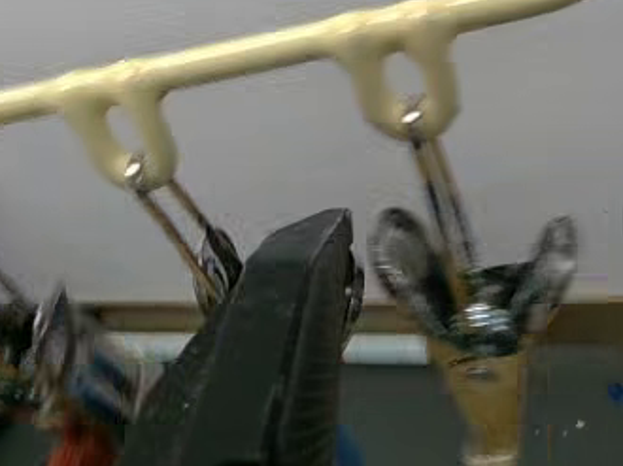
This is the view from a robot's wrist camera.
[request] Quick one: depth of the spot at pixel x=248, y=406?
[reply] 6.7cm
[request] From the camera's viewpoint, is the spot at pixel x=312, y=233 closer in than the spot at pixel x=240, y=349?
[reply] No
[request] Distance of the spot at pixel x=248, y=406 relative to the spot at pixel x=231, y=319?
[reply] 1.2cm
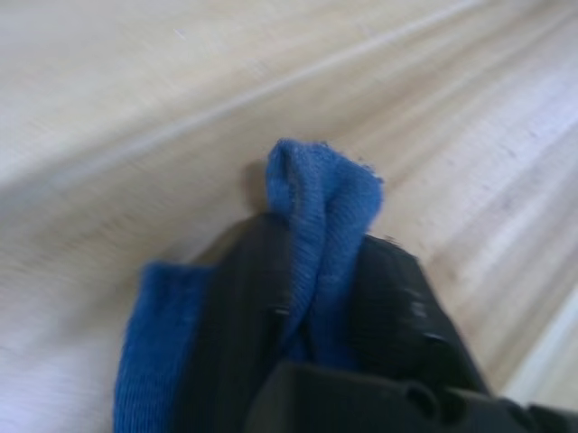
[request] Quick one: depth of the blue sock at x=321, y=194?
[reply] 8.7cm
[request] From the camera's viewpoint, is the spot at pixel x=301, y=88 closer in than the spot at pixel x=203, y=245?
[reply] No
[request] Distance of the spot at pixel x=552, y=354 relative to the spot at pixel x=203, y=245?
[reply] 13.3cm
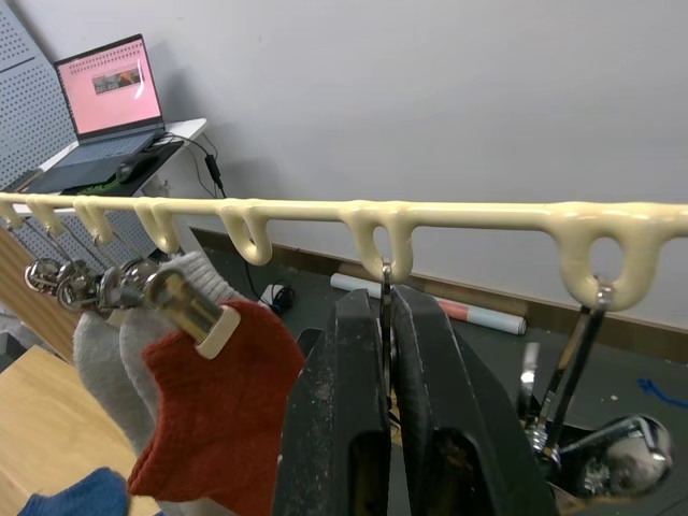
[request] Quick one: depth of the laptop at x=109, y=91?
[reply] 111.8cm
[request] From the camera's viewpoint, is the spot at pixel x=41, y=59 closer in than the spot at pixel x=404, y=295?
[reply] No
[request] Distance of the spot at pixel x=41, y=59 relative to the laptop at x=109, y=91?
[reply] 43.7cm
